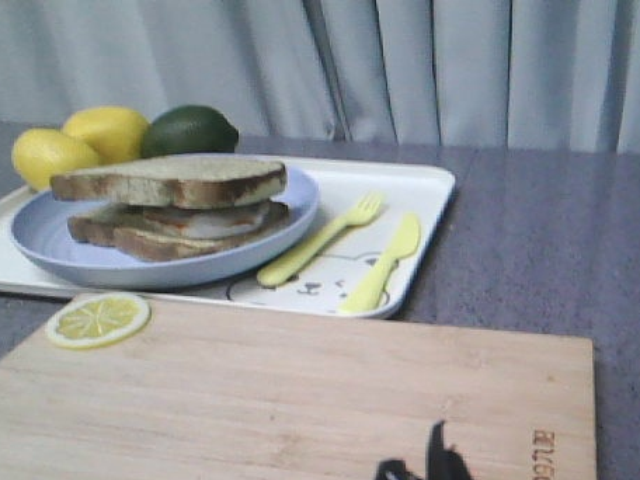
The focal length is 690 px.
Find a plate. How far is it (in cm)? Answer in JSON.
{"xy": [38, 232], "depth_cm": 51.8}
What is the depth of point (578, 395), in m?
0.353
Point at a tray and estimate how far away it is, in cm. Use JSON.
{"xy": [416, 188], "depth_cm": 62.3}
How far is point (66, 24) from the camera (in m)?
0.763
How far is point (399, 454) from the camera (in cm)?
32.0
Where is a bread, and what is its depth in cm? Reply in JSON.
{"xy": [184, 181], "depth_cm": 45.7}
